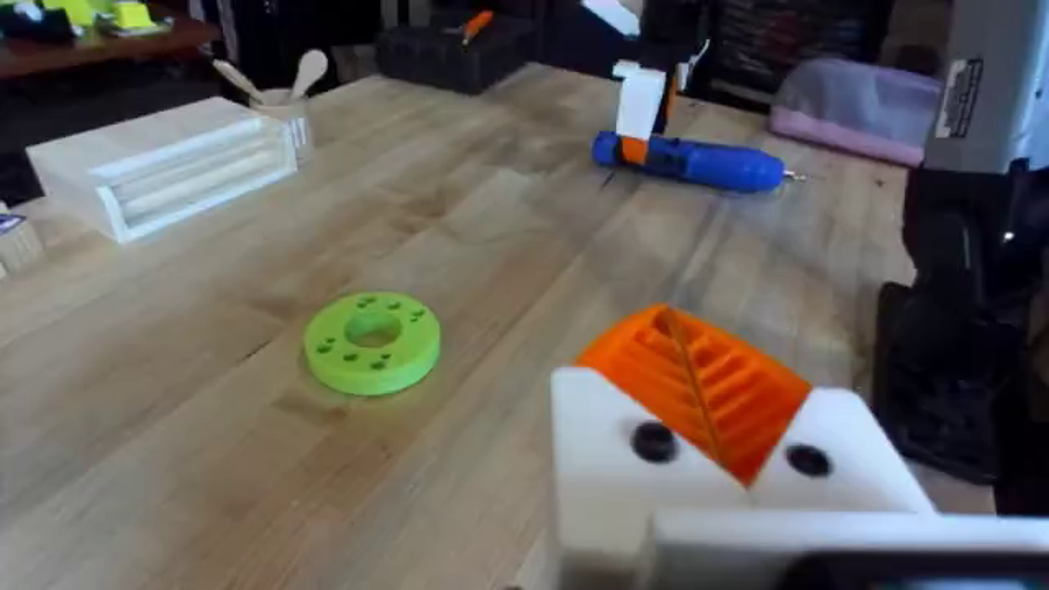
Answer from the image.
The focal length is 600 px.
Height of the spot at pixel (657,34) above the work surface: 0.152m.
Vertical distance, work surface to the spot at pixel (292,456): 0.000m.
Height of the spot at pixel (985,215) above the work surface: 0.135m.
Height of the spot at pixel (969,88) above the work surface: 0.195m.
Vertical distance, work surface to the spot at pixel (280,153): 0.022m.
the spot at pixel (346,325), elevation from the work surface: 0.018m.
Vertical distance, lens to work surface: 0.290m.
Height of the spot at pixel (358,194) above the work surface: 0.000m.
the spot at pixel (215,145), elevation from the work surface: 0.043m.
